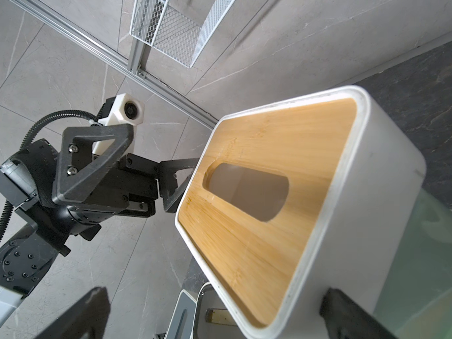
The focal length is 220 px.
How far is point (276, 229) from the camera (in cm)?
11.3
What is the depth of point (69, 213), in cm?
26.6
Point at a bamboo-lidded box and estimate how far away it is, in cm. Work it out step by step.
Position in the image: (293, 213)
Opposite edges: (246, 335), (342, 87)
Span in the image = sqrt((342 - 246)^2 + (335 - 87)^2) = 266 px
Real span ≈ 11.9 cm
Depth = focal length * real span / span in the image = 220 * 11.9 / 266 = 9.8 cm
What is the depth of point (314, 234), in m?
0.092
